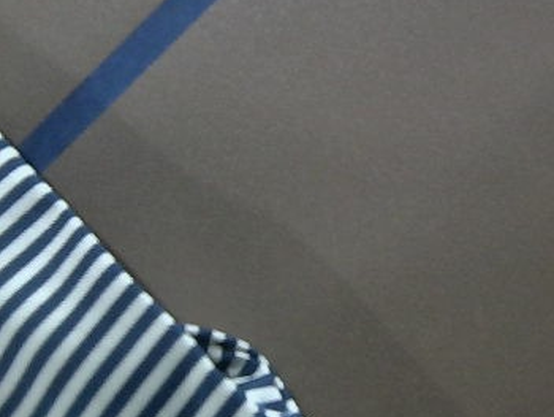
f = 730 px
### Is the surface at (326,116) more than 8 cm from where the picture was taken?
yes

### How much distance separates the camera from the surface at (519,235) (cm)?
About 16.4 cm from the camera.

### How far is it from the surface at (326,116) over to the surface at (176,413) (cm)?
Close to 7.5 cm.

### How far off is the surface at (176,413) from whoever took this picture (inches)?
Roughly 6.2 in.

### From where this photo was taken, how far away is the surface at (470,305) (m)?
About 0.165 m.

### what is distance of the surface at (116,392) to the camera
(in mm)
That's 160 mm.

